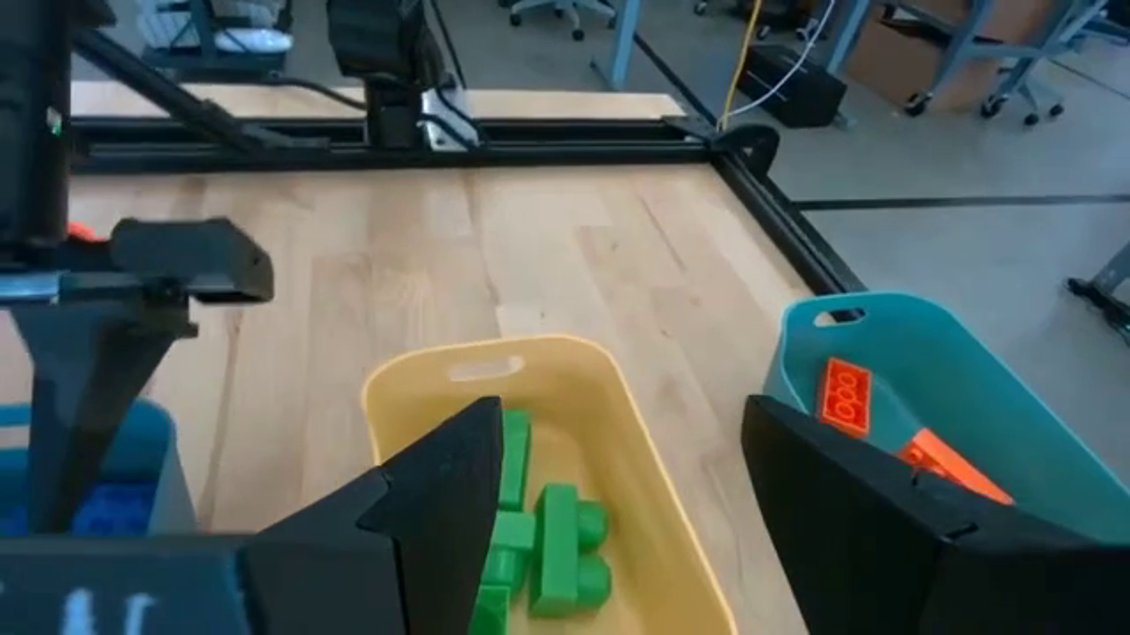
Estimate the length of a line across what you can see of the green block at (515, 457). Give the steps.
Real size ≈ 6.0 cm
Edges: (512, 510), (518, 410)
Size in the image = √((518 - 512)² + (510 - 410)²) = 100 px
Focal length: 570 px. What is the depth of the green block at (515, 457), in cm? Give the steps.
Depth = focal length · real size / size in the image = 570 · 6.0 / 100 = 34.2 cm
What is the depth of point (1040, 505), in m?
0.356
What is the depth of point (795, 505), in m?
0.085
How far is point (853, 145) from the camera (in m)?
2.748
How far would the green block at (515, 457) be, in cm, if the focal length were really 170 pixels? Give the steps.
Depth = focal length · real size / size in the image = 170 · 6.0 / 100 = 10.2 cm
